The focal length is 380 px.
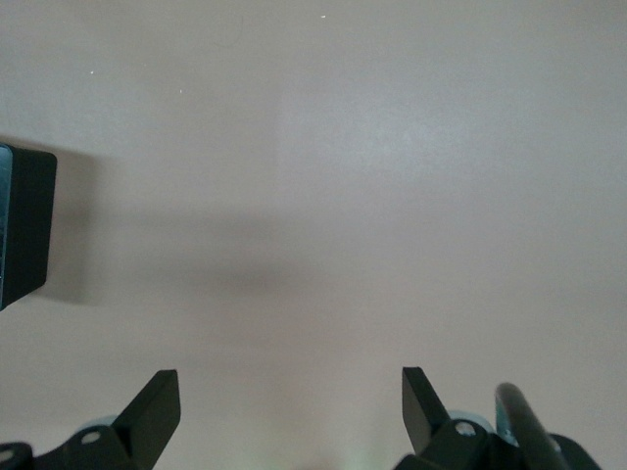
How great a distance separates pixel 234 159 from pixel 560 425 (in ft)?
2.371

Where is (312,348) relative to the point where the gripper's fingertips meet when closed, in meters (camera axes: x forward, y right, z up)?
(0.478, 0.004, -0.129)

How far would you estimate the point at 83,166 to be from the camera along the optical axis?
23.34 inches

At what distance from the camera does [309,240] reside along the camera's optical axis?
24.02 inches

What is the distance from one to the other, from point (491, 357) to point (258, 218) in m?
0.457

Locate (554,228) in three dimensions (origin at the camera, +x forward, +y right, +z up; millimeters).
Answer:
(603, 381, 13)

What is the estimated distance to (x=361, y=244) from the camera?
0.610 m

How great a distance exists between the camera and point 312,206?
60.1 cm

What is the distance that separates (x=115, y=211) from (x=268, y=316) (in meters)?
0.301

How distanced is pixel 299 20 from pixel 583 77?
43.3 cm

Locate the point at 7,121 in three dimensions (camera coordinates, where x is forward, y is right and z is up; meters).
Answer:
(0.581, -0.478, 0.178)

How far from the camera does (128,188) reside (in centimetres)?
59.8

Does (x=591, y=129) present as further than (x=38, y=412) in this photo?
No

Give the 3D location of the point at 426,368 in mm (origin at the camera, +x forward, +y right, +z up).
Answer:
(646, 189, -226)

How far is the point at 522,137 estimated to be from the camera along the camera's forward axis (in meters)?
0.580

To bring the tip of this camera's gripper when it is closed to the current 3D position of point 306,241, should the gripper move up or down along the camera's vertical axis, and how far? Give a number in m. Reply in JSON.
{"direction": "up", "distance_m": 0.052}

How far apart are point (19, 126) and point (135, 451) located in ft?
2.169

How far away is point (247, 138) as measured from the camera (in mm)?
584

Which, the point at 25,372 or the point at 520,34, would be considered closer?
the point at 520,34

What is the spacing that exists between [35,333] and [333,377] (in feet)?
1.690

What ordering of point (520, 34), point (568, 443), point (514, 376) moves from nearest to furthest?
point (568, 443)
point (520, 34)
point (514, 376)

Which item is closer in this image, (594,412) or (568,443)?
(568,443)

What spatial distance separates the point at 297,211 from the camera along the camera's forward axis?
1.977 feet

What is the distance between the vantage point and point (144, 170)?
593 mm

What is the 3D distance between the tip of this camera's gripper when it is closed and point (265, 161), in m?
0.466

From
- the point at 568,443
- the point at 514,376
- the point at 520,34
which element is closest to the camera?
the point at 568,443

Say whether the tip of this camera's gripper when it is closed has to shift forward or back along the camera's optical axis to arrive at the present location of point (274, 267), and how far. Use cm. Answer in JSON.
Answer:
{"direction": "forward", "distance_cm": 45.5}
